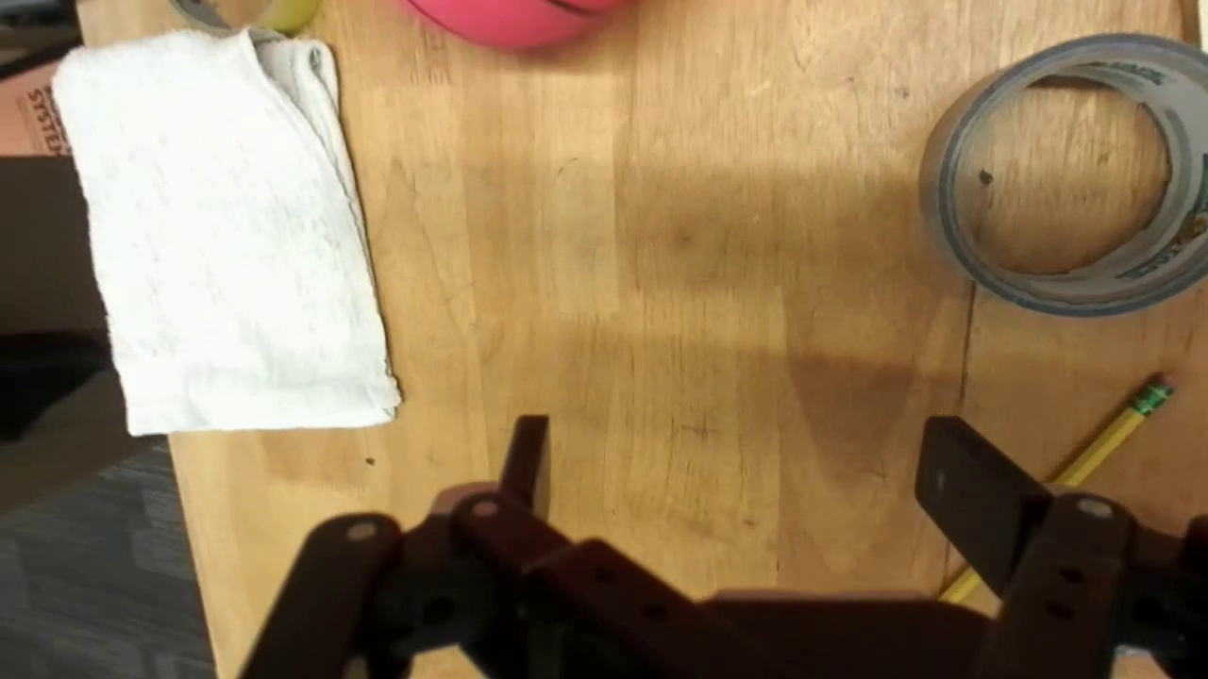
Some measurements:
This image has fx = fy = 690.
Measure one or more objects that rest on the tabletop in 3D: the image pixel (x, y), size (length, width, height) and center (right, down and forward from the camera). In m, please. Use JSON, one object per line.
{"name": "white cloth", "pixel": [230, 255], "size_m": [0.207, 0.171, 0.027], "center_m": [-0.207, -0.051, 0.372]}

